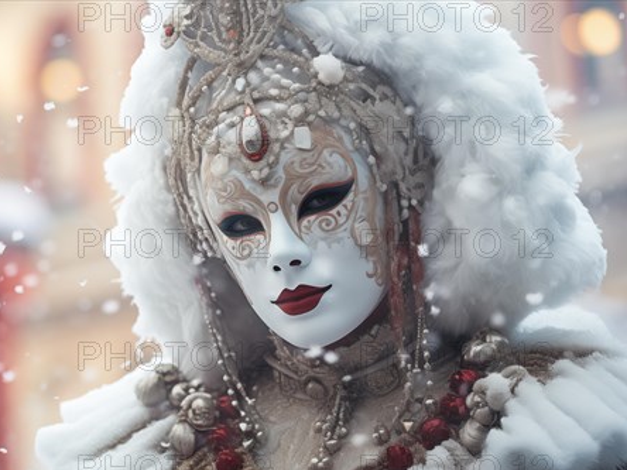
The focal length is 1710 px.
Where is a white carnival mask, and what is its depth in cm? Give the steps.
Position in the image: (301, 236)
Edge pixels: (233, 131), (341, 338)
Apparent span = sqrt((341 - 233)^2 + (338 - 131)^2) = 233 px
Real span ≈ 20.5 cm
Distance from the camera = focal length * real span / apparent span = 1710 * 20.5 / 233 = 150.5 cm
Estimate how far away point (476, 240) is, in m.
1.490
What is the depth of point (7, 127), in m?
2.022
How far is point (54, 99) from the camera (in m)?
2.016
